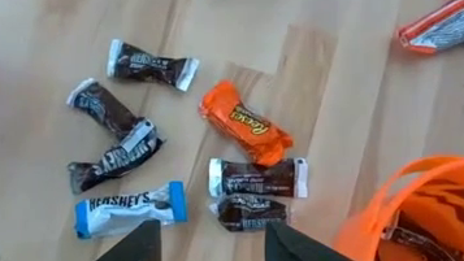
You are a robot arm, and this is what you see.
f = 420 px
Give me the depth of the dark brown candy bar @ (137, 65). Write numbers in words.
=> thirty-five centimetres
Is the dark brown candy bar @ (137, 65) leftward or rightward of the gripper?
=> left
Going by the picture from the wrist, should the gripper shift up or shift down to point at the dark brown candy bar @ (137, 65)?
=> up
